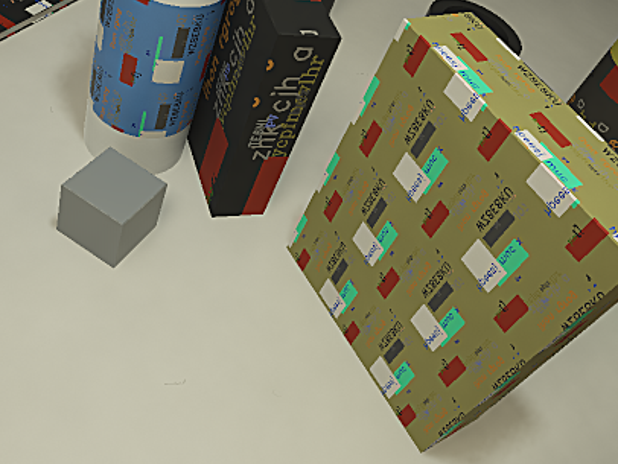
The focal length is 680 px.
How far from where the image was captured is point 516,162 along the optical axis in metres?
0.320

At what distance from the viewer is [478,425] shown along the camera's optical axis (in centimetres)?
46.3

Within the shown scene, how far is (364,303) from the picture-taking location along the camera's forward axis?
1.451 feet

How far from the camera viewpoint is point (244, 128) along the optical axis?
428 mm

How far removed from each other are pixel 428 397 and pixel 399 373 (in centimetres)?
2.5

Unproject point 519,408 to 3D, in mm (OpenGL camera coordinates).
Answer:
(145, -121, -483)

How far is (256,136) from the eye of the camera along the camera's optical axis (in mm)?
438

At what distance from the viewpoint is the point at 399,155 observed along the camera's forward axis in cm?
38.2

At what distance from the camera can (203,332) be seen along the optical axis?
1.431ft

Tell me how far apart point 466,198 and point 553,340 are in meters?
0.079

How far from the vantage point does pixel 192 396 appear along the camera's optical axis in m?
0.408

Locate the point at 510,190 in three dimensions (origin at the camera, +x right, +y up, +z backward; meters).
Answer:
(0.096, 0.020, -0.327)

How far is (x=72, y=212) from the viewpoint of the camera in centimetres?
42.4

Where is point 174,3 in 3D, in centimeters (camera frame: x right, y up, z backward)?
(-7.8, 13.2, -38.6)
